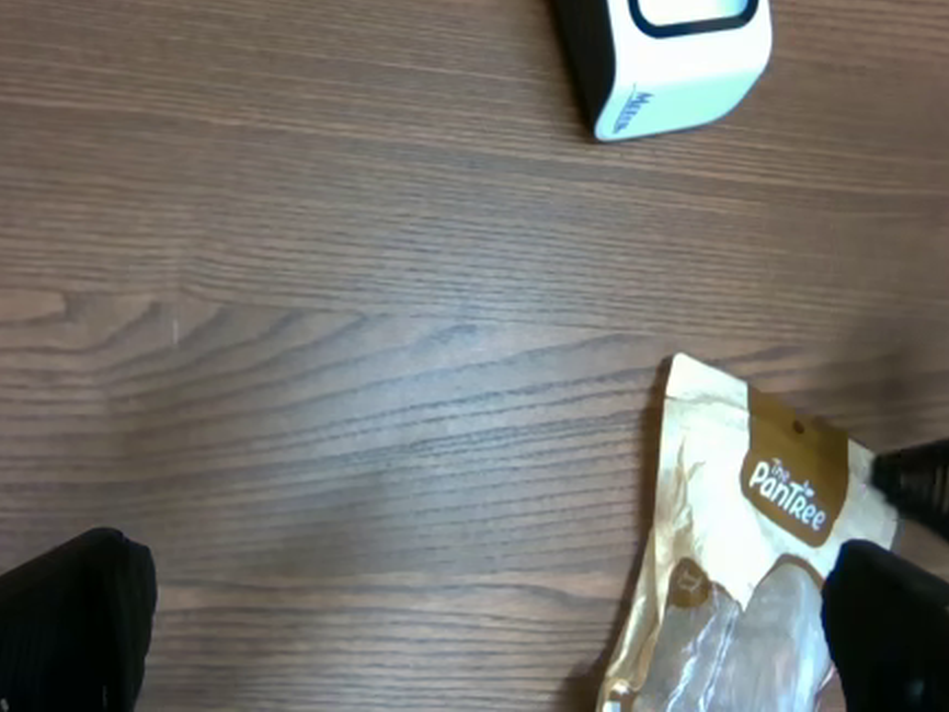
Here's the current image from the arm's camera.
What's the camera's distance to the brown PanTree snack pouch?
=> 37.1 centimeters
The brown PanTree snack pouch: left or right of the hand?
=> right
